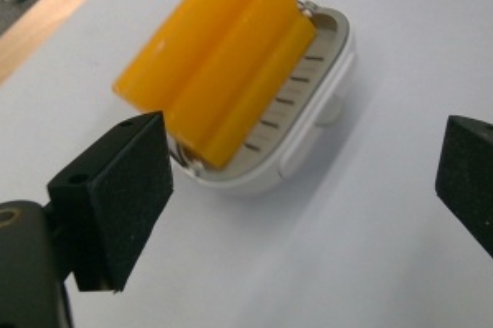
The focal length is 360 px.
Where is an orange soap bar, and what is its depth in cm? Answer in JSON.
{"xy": [208, 71], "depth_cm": 19.7}
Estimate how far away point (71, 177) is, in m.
0.07
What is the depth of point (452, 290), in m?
0.21
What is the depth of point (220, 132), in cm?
20.3
